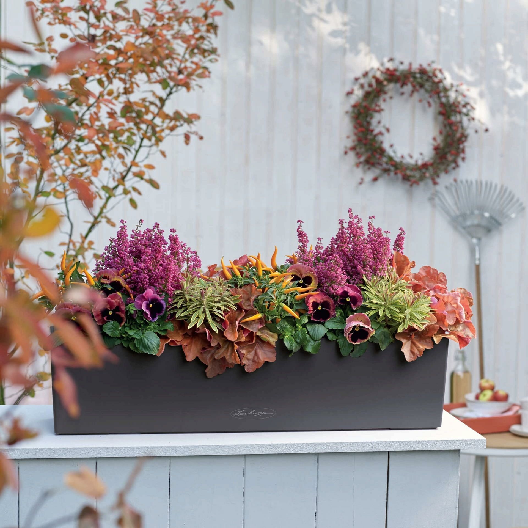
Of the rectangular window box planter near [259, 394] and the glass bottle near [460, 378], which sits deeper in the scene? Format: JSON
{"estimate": "glass bottle"}
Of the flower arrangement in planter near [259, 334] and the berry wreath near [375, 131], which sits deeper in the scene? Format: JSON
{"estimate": "berry wreath"}
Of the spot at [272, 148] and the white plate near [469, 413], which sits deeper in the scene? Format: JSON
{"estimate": "spot at [272, 148]"}
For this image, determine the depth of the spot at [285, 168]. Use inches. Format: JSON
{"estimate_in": 139.0}
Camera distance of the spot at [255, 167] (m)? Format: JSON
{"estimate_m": 3.516}
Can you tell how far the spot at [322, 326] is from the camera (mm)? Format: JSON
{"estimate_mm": 1896}
